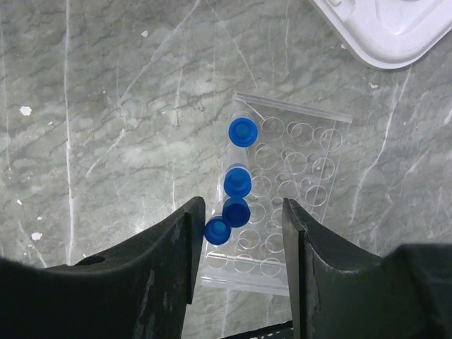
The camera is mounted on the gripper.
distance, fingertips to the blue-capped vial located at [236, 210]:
0.4in.
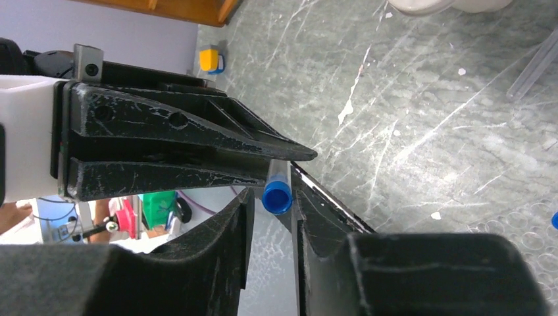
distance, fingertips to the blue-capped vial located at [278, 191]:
1.0in.
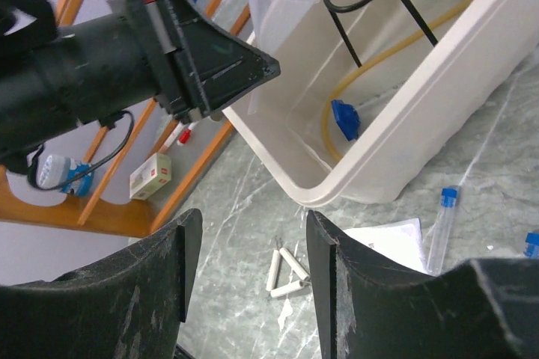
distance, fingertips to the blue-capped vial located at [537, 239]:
9.7in.
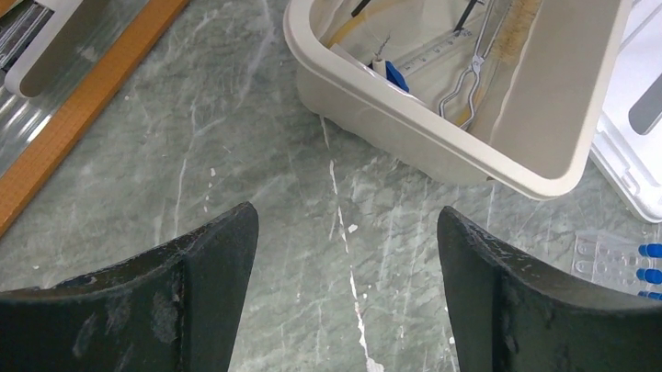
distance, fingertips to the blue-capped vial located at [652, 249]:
13.2in.
